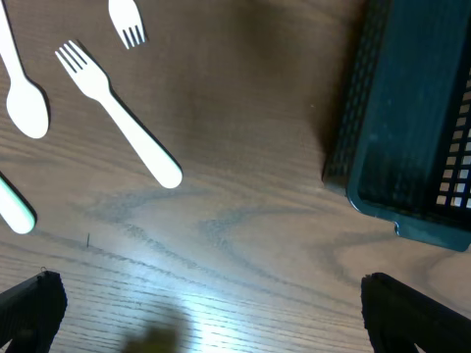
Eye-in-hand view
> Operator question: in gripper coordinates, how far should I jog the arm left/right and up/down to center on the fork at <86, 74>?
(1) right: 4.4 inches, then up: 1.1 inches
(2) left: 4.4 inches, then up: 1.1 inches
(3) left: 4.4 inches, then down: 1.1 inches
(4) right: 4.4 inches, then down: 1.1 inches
(2) left: 4.4 inches, then up: 1.1 inches
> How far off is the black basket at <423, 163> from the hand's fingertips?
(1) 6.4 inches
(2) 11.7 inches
(2) 11.7 inches
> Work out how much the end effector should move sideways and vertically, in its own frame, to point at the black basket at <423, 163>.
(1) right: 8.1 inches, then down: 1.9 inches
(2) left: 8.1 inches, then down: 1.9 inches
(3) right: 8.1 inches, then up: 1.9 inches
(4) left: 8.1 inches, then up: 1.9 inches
(1) right: 8.1 inches, then down: 1.9 inches
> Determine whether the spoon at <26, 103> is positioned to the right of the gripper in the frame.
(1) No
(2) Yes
(1) No
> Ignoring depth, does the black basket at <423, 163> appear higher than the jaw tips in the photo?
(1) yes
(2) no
(1) yes
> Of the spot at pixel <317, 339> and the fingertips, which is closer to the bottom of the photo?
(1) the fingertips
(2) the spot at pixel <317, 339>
(2) the spot at pixel <317, 339>
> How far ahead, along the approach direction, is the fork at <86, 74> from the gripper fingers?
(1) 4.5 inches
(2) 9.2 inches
(2) 9.2 inches
